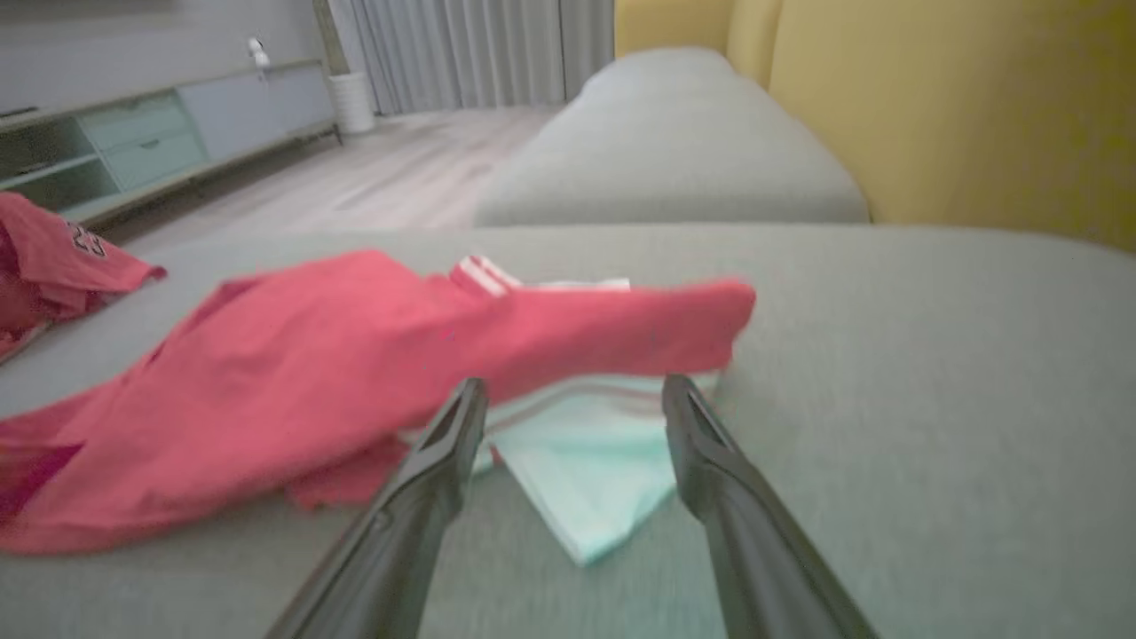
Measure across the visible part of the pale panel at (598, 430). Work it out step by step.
Actual size ≈ 6.9 cm
Edge pixels: (533, 505), (645, 378)
Apparent size = √((645 − 533)² + (505 − 378)²) = 169 px
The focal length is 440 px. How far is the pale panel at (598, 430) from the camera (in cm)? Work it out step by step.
Depth = focal length × actual size ÷ apparent size = 440 × 6.9 ÷ 169 = 18.0 cm
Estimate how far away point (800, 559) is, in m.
0.062
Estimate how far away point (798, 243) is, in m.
0.345
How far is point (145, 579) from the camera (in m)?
0.171
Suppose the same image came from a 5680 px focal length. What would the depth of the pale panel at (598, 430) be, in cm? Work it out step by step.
Depth = focal length × actual size ÷ apparent size = 5680 × 6.9 ÷ 169 = 231.9 cm
